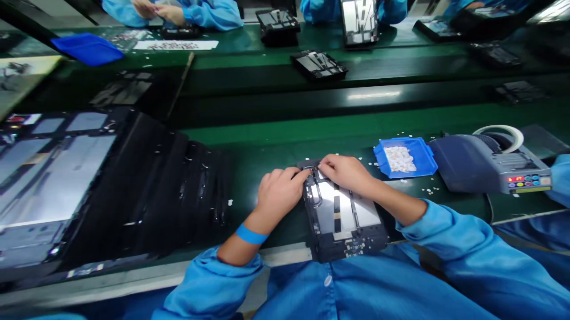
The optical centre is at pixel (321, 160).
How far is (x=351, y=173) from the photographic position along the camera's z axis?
278 millimetres

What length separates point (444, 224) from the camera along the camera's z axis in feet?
0.756

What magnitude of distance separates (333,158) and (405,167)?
0.249 m

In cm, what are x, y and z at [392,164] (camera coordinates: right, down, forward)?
(20.8, 1.6, 41.7)

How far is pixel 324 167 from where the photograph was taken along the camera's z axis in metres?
0.321

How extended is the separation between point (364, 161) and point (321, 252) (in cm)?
30.4

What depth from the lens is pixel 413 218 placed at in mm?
255

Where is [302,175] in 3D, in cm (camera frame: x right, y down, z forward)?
(-4.3, 4.5, 30.8)

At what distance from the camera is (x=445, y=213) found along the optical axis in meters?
0.242

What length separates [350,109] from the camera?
2.137 feet

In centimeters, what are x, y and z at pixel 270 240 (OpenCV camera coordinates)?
(-11.7, 24.2, 32.3)

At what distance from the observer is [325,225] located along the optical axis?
301mm

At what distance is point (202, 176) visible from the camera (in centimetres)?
29.2

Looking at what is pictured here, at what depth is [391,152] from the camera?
0.431m
